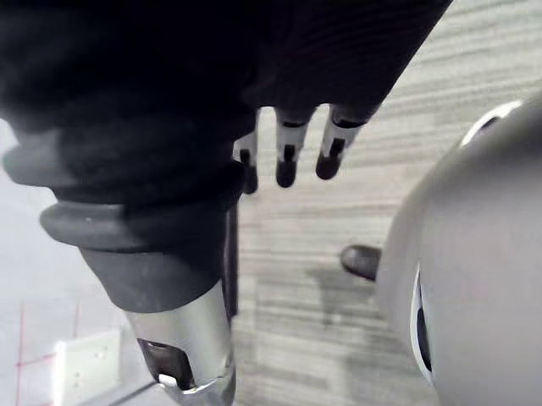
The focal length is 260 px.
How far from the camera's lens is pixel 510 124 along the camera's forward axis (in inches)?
4.33

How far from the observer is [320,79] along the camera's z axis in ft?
0.23

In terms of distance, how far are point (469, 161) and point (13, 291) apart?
1.376 ft

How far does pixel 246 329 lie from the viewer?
675 millimetres

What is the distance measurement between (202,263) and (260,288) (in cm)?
63.2

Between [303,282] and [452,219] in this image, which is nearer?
[452,219]

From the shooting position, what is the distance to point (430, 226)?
0.460ft

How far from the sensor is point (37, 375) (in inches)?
11.55

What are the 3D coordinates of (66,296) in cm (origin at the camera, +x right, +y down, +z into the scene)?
(-25.5, 10.5, 32.5)

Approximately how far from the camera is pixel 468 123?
0.52 metres

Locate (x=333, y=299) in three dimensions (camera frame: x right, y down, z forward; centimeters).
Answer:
(15.4, 19.8, 59.2)

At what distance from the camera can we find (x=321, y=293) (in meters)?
0.60

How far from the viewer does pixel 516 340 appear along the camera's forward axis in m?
0.10

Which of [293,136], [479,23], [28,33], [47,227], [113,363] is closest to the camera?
[28,33]

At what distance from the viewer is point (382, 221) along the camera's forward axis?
0.57m

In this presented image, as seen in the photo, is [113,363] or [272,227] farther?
[272,227]

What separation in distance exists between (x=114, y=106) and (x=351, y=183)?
60.7cm

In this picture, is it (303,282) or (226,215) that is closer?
(226,215)

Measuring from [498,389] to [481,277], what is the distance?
0.05 meters

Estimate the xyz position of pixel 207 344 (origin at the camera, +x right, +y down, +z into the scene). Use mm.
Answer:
(-18, 39, 76)

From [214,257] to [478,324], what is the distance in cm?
11.9

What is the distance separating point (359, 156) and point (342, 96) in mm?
563

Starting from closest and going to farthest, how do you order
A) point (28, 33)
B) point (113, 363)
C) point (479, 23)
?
1. point (28, 33)
2. point (113, 363)
3. point (479, 23)
